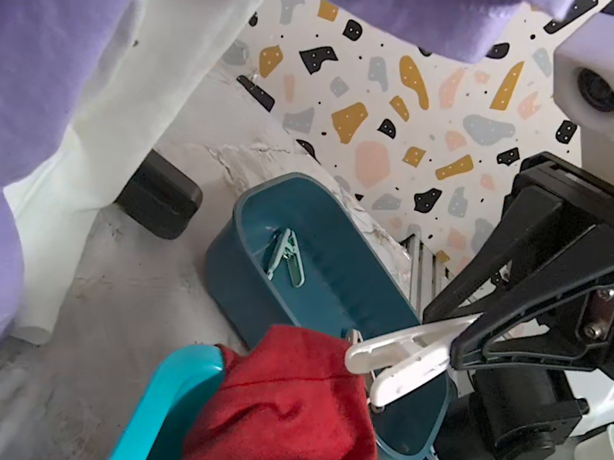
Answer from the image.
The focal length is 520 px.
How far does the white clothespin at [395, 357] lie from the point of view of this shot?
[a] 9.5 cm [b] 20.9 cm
b
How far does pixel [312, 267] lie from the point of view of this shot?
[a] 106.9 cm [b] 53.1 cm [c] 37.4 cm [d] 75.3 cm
b
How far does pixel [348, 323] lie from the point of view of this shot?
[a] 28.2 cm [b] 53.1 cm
b
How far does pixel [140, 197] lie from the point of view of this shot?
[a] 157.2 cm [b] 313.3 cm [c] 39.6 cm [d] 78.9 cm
c
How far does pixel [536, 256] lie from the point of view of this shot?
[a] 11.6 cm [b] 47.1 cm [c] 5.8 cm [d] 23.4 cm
d
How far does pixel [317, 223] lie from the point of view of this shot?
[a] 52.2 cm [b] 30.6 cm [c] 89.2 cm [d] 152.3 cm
a
